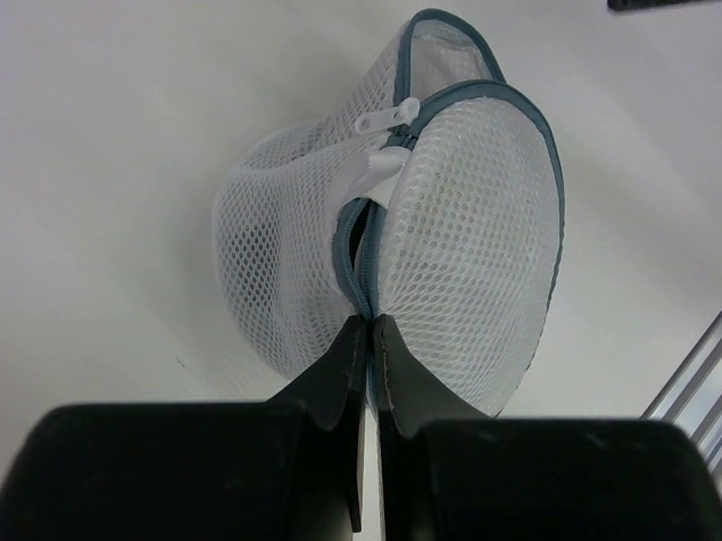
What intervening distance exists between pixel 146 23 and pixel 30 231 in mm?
158

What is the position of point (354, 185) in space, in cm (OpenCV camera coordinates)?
(-0.2, -2.8, 14.5)

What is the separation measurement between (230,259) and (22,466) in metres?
0.194

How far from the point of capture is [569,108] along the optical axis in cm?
36.5

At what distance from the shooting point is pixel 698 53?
1.310 ft

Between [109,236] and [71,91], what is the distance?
0.324 ft

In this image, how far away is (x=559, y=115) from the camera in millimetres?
362

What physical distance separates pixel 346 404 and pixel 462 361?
0.334 ft

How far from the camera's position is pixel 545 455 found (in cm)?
3.1

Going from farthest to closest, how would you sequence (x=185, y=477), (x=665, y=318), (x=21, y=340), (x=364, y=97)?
(x=665, y=318) → (x=21, y=340) → (x=364, y=97) → (x=185, y=477)

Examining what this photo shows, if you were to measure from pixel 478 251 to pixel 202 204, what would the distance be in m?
0.203

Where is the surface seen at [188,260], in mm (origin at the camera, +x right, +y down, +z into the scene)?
(-113, -6, 292)

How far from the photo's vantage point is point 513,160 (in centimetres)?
17.4

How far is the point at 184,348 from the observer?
11.24 inches

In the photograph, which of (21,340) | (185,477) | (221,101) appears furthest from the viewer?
(221,101)

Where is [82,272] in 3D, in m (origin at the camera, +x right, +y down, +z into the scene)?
(-0.174, 0.001, 0.278)

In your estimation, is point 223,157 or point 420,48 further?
point 223,157

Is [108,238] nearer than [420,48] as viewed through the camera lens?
No

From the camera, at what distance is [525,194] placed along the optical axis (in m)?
0.179

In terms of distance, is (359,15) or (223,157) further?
(359,15)

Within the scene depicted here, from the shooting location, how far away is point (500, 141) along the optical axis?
0.558 ft

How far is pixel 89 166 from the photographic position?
0.936 feet

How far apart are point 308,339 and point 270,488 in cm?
13.9
